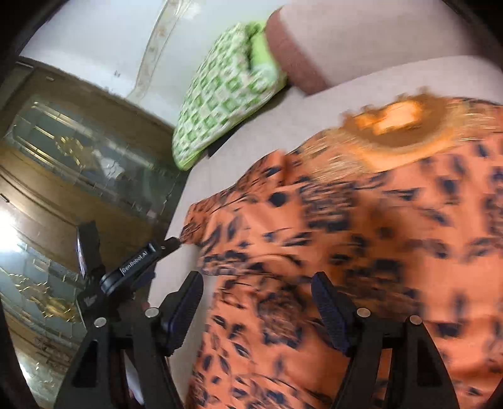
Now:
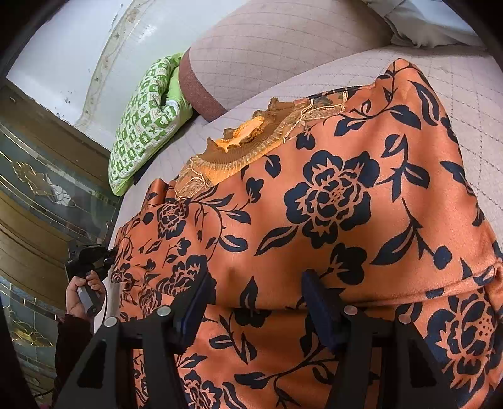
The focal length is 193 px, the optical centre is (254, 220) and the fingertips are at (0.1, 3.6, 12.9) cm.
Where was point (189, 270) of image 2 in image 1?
[379, 277]
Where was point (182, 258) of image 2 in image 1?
[362, 261]
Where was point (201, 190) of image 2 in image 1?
[362, 174]
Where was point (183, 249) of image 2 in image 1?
[361, 250]
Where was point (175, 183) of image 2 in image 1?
[301, 159]
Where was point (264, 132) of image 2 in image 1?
[425, 123]
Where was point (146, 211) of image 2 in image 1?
[270, 190]
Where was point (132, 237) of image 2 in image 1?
[242, 220]
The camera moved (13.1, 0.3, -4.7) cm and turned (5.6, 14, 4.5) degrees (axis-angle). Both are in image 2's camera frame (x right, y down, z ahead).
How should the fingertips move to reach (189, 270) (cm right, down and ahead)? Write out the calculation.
Same point in image 1: (379, 277)
Lens distortion: too large to triangulate
Depth by eye ≈ 18.1 cm
Right of the camera ≈ -6.5 cm
Down from the camera ≈ 5.0 cm
From the fingertips = (right, down, depth) − fingertips = (-6.5, 5.0, 18.1) − (0.1, 3.6, 12.9) = (-6.6, 1.4, 5.2) cm
Between the fingers? no
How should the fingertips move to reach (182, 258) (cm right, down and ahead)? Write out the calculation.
Same point in image 1: (362, 261)
Lens distortion: too large to triangulate
Depth by eye ≈ 19.5 cm
Right of the camera ≈ -7.8 cm
Down from the camera ≈ 4.1 cm
From the fingertips = (right, down, depth) − fingertips = (-7.8, 4.1, 19.5) − (0.1, 3.6, 12.9) = (-7.9, 0.5, 6.6) cm
Between the fingers? no
